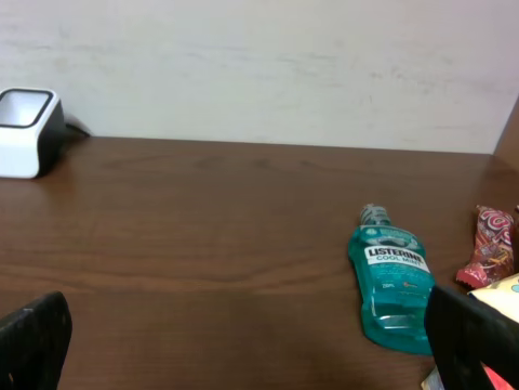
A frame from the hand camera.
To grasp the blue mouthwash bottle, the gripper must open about 0.067 m.
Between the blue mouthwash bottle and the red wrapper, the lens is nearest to the blue mouthwash bottle.
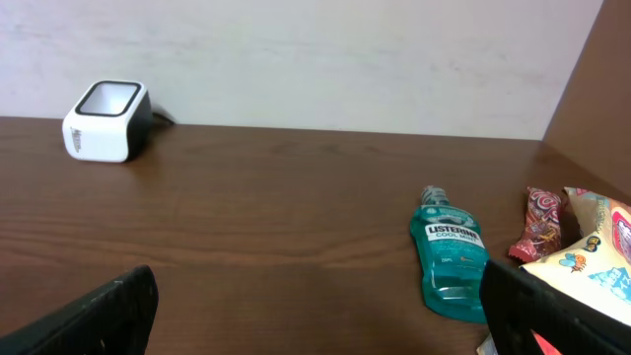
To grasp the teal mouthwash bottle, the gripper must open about 0.067 m.
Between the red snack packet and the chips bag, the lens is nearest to the chips bag.
